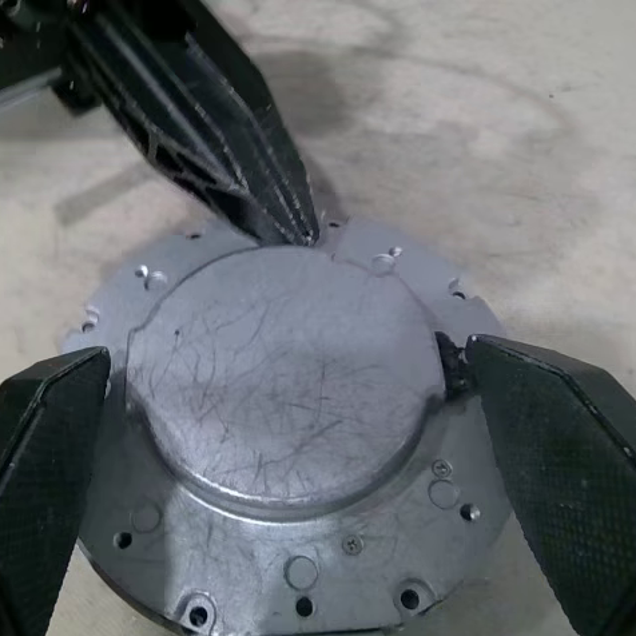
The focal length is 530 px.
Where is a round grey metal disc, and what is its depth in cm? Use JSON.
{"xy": [286, 373], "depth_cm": 9.9}
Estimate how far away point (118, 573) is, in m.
0.087
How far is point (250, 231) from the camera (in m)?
0.124
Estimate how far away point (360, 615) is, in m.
0.082
